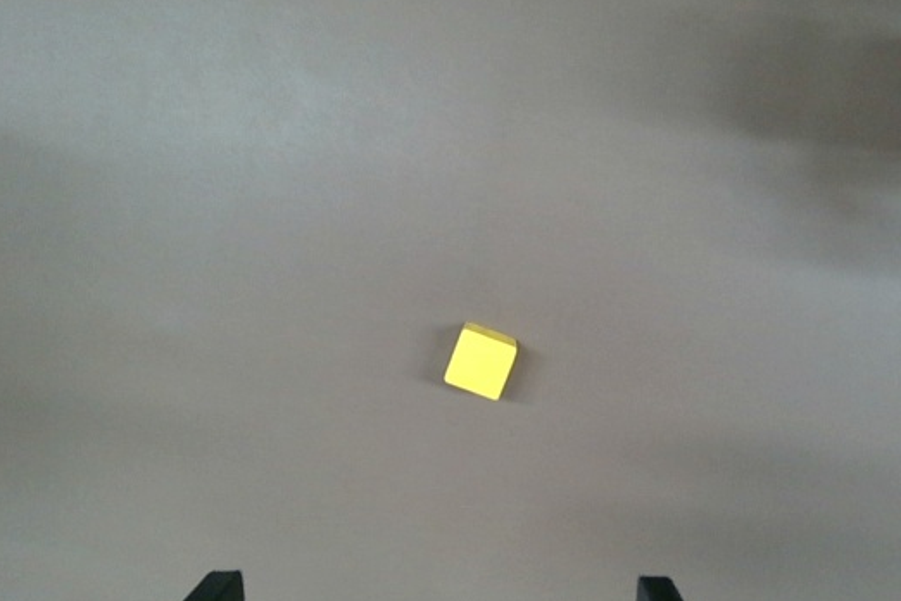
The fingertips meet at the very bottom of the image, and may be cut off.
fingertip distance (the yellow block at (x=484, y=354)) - 40.7 cm
